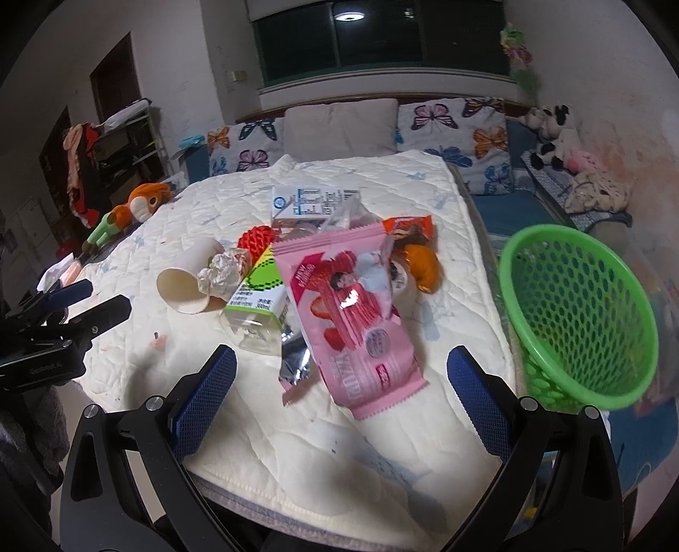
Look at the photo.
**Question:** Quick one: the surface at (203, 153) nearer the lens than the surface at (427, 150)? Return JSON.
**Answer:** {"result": false}

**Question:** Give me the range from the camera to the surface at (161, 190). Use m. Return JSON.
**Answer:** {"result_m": 0.612}

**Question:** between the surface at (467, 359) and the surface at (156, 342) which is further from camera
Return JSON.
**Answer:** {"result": "surface at (156, 342)"}

